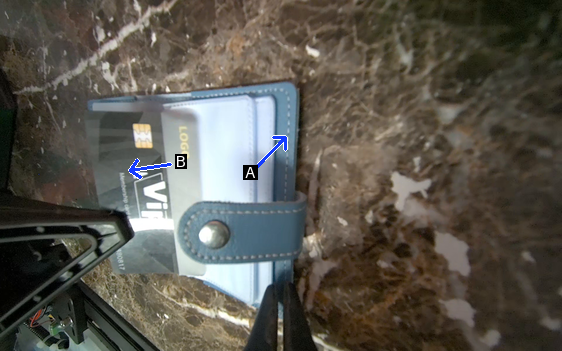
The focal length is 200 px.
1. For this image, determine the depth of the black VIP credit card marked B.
~104 millimeters
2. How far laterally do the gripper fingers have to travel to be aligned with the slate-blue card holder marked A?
4 millimeters to the right
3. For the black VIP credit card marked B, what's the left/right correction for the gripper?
78 millimeters to the left
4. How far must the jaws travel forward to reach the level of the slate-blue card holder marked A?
~16 millimeters
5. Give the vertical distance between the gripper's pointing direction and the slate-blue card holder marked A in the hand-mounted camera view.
67 millimeters up
